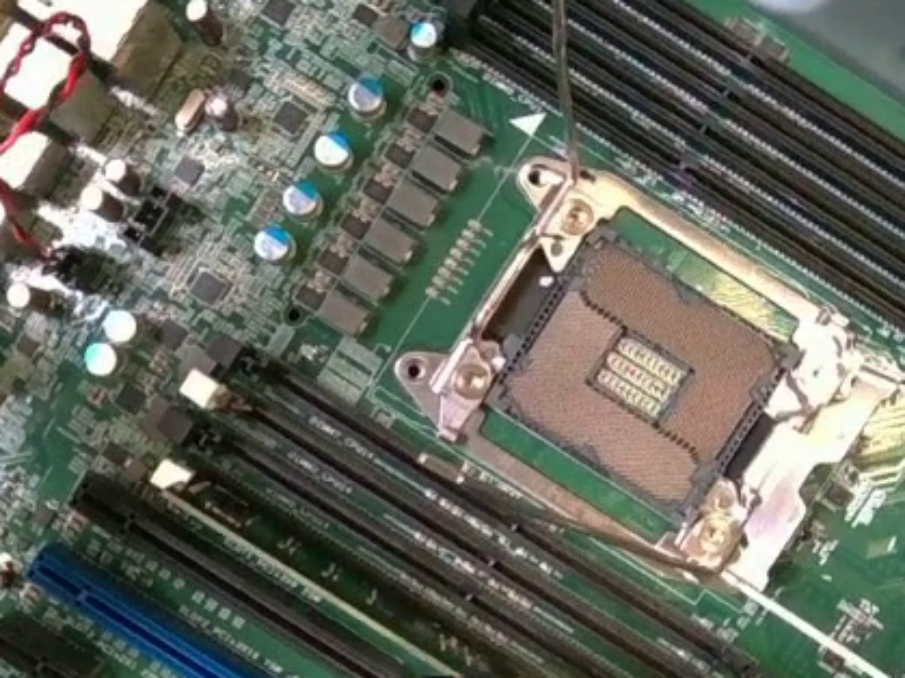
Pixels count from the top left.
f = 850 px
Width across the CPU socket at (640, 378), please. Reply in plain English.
It measures about 5.9 cm.

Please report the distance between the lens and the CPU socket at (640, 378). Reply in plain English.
20.8 cm from the camera.

